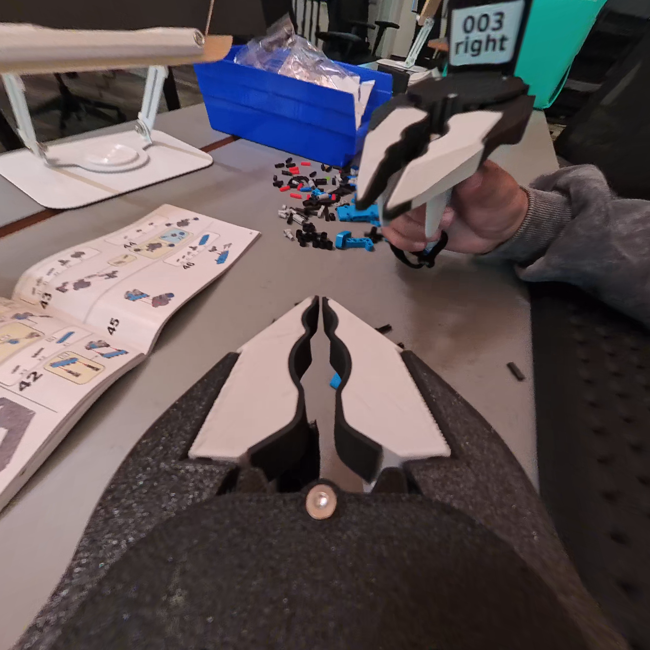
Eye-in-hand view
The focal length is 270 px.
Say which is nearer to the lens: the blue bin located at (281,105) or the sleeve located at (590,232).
sleeve
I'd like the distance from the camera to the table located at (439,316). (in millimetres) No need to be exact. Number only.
269
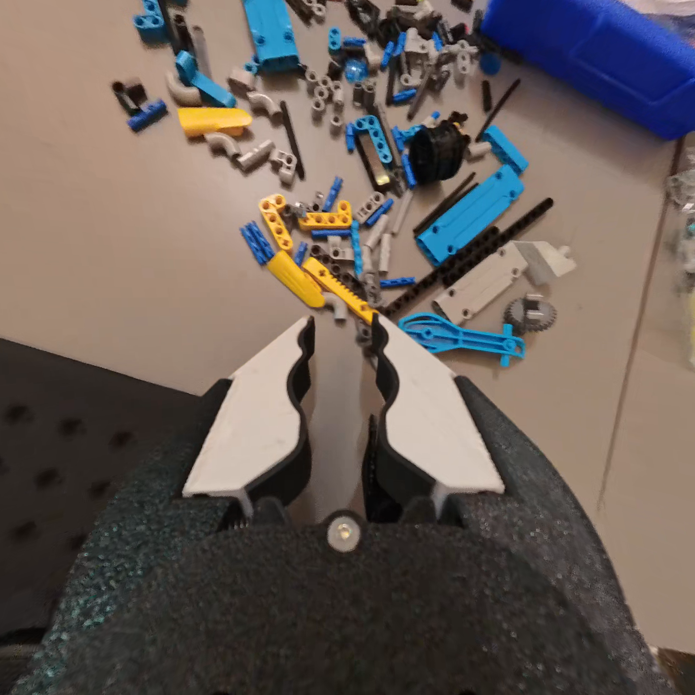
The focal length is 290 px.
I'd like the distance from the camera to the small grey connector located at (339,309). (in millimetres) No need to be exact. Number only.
174
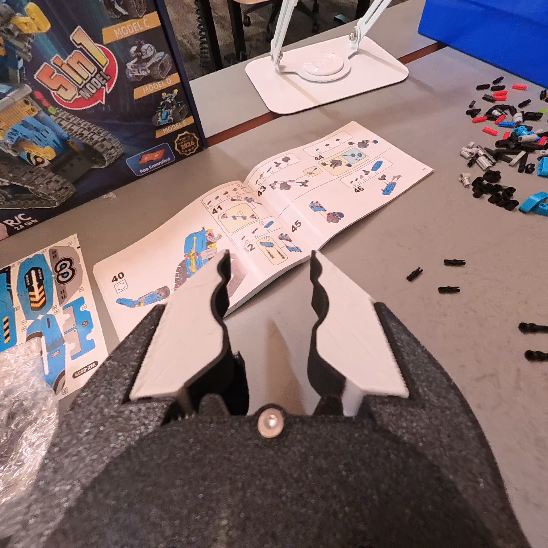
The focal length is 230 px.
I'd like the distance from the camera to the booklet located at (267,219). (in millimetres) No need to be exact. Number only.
238
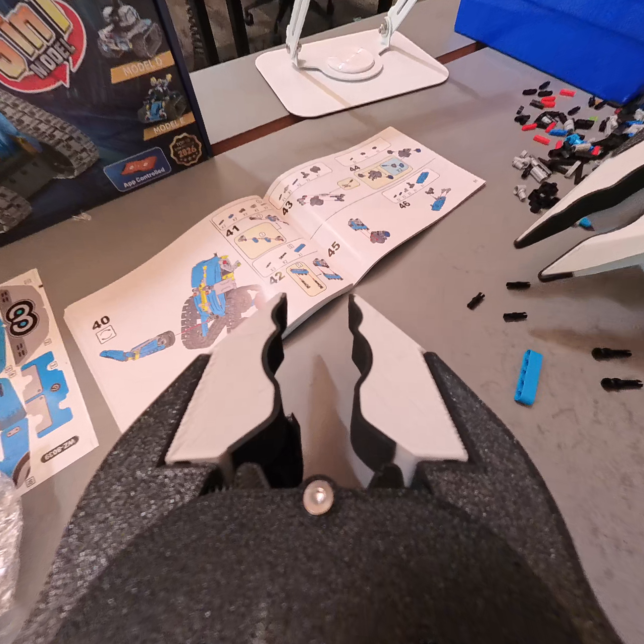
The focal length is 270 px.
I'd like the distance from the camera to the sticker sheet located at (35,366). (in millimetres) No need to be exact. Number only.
190
